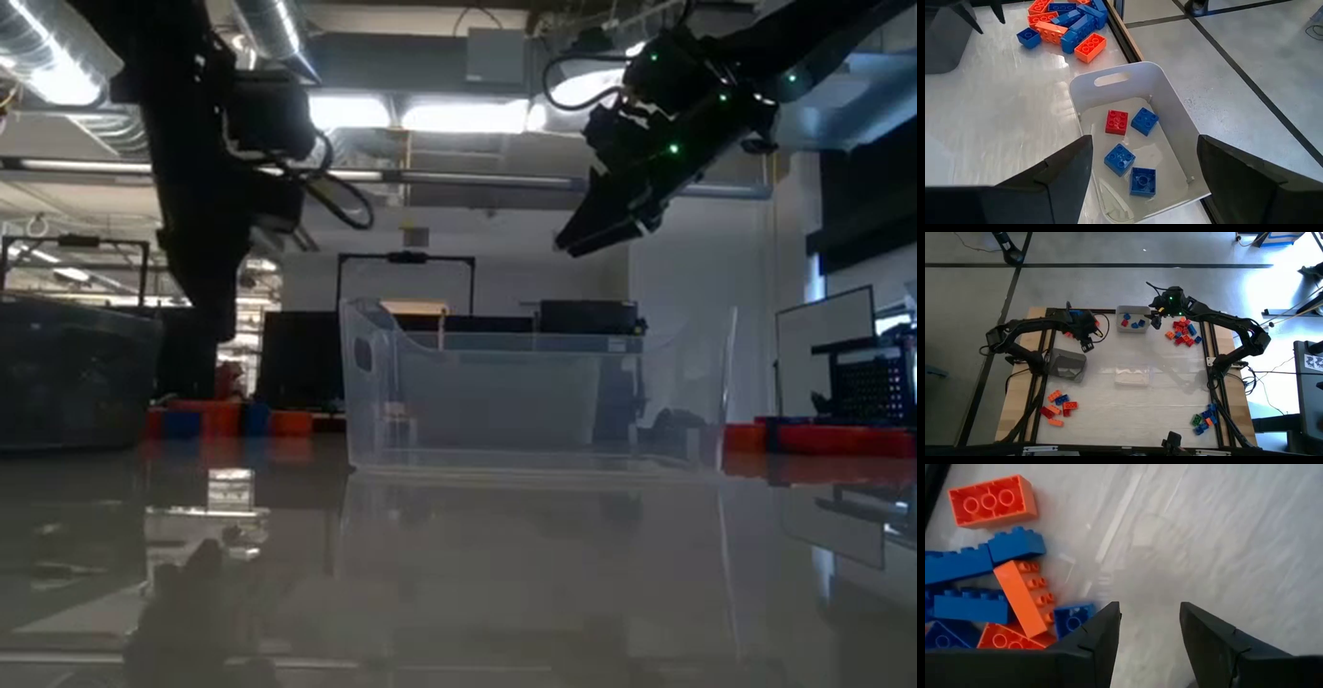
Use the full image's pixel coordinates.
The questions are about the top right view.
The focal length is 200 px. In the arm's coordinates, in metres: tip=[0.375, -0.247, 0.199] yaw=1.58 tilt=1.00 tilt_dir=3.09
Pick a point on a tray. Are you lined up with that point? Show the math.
Tray: at (1174, 124)
Where the gripper would land if it went straight down: (1118, 213)
Error right in the image ≈ 0.075 m
Error up in the image ≈ 0.108 m
Image right, in the arm's axes = (cos(yaw), sin(yaw)) = (cos(1.58), sin(1.58)) = (-0.009, 1.000)
Image up, in the arm's axes = (-sin(yaw), cos(yaw)) = (-1.000, -0.009)
Move = error right × image right + error up × image up = 0.075 × (-0.009, 1.000) + 0.108 × (-1.000, -0.009) = (-0.109, 0.074) m
New position = tip + move = (0.375, -0.247) + (-0.109, 0.074) = (0.266, -0.173) m
Distance to move = √((-0.109)² + 0.074²) = 0.132 m
Lined up (within 0.02 m)? 0.132 ≥ 0.02, so no
